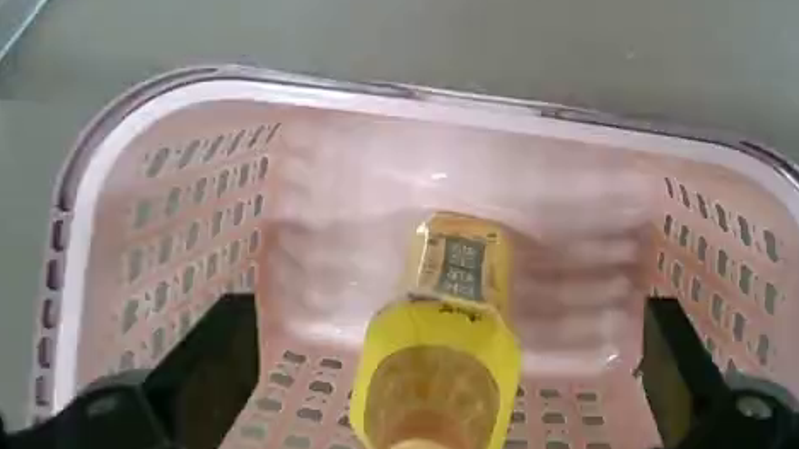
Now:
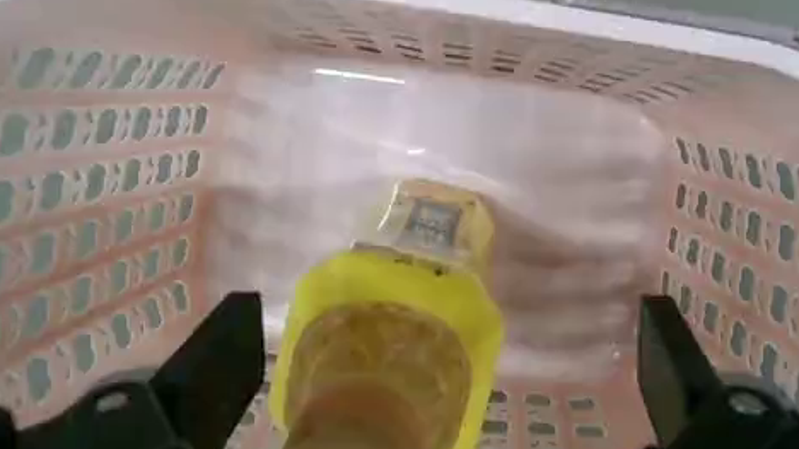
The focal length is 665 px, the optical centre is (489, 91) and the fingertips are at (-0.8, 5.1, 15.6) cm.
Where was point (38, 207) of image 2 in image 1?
[158, 263]
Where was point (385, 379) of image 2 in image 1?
[439, 405]
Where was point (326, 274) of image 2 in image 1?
[390, 321]
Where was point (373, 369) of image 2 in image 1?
[430, 399]
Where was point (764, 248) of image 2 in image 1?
[729, 280]
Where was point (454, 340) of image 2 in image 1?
[487, 372]
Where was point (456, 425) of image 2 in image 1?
[489, 432]
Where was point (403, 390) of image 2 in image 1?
[453, 412]
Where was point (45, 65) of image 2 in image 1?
[163, 159]
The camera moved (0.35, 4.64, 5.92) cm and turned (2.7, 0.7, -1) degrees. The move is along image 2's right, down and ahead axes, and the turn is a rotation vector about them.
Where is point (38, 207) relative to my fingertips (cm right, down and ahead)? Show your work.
In image 1: (158, 263)
Lens distortion: small
Corrected for the turn = (158, 263) rotated by (-2.7, -0.7, 1) degrees = (140, 292)
Disparity in x = 140 - 38 = 102 px
Pixels from centre = 140 - 489 = -349 px
Depth = (focal length * move right - pixels from centre * move ahead) / disparity = (665 * 0.35 - (-349) * 5.92) / 102 = (232.75 - (-2066.08)) / 102 = 2298.83 / 102 = 22.5 cm
Right of the camera ≈ -15.5 cm
Down from the camera ≈ 4.0 cm
Offset = (right, down, depth) - fingertips = (-15.5, 4.0, 22.5) - (-0.8, 5.1, 15.6) = (-14.7, -1.1, 6.9) cm
If I closed now, would that point be between the fingertips? no
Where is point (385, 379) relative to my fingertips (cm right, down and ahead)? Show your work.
In image 1: (439, 405)
Lens distortion: small
Corrected for the turn = (439, 405) rotated by (-2.7, -0.7, 1) degrees = (424, 444)
Disparity in y = 444 - 379 = 65 px
Pixels from centre = 444 - 91 = 353 px
Depth = (focal length * move down - pixels from centre * move ahead) / disparity = (665 * 4.64 - 353 * 5.92) / 65 = (3085.6 - 2089.76) / 65 = 995.84 / 65 = 15.3 cm
Right of the camera = (x - centre x) * depth / focal length = (385 - 489) * 15.3 / 665 = -2.4 cm
Down from the camera = (y - centre y) * depth / focal length = (379 - 91) * 15.3 / 665 = 6.6 cm
Offset = (right, down, depth) - fingertips = (-2.4, 6.6, 15.3) - (-0.8, 5.1, 15.6) = (-1.6, 1.5, -0.3) cm
If I closed now, would that point be between the fingertips? maybe
